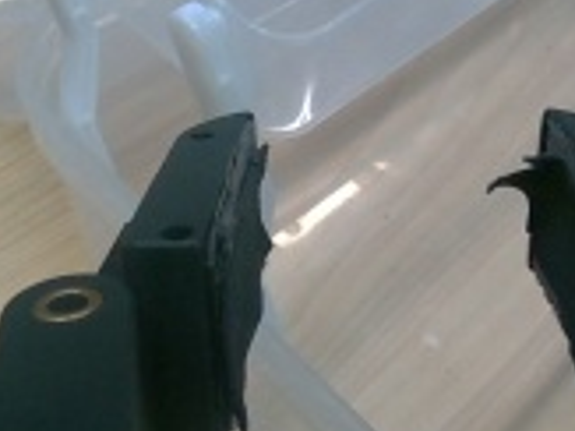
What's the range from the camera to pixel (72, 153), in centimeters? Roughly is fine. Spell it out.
eighteen centimetres
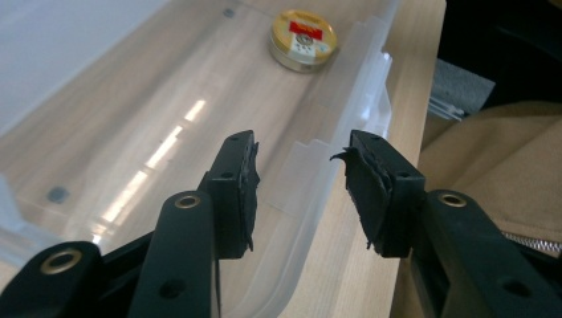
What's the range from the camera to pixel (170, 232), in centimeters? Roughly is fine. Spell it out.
six centimetres
